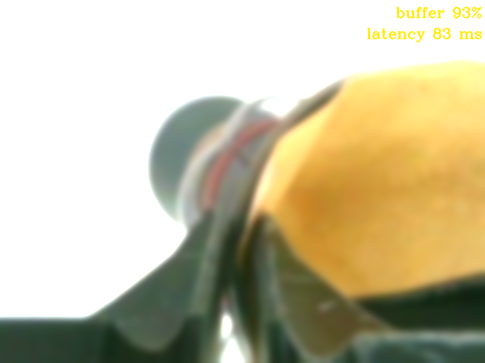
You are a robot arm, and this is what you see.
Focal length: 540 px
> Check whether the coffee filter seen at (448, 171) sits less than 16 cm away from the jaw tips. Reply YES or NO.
YES
